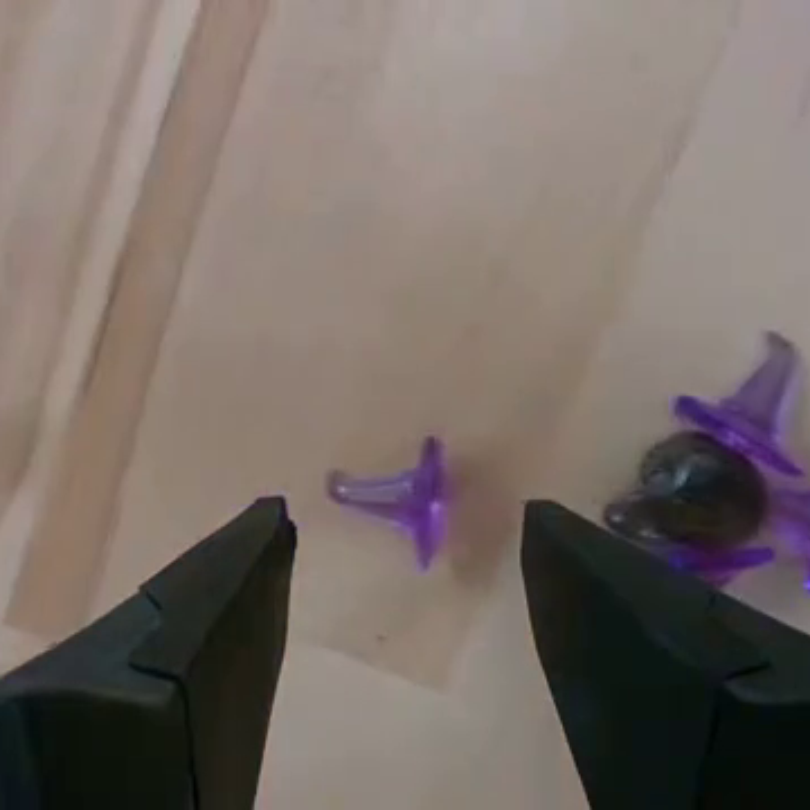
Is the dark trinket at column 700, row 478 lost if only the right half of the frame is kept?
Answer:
no
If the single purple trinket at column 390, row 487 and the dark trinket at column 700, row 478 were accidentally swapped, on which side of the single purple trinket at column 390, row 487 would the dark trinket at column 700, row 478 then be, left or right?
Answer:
left
